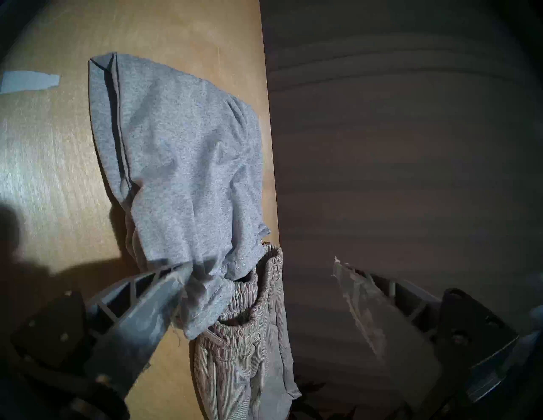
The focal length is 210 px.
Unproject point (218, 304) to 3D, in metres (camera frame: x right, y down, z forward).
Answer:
(-0.039, 0.075, 0.158)

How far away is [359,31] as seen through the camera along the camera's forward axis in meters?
0.68

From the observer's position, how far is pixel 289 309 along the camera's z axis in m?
1.07

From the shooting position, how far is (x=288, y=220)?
97.5 cm

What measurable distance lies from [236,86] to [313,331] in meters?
1.15

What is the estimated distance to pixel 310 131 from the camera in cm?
85.4

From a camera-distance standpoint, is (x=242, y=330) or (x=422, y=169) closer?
(x=242, y=330)

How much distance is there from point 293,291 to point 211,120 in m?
1.00

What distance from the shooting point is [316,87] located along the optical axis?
80.2 centimetres

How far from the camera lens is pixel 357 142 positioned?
0.79m

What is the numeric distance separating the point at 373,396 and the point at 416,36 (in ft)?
5.89

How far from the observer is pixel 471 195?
656mm

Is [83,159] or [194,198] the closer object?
[83,159]

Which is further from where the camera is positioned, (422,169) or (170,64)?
(422,169)

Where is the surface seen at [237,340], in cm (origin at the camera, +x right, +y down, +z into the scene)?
(-2.8, 12.2, 18.1)

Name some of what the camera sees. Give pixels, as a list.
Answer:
- grey pants (187,165)

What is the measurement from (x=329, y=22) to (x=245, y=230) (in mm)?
965

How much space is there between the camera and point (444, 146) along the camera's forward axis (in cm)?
66.9
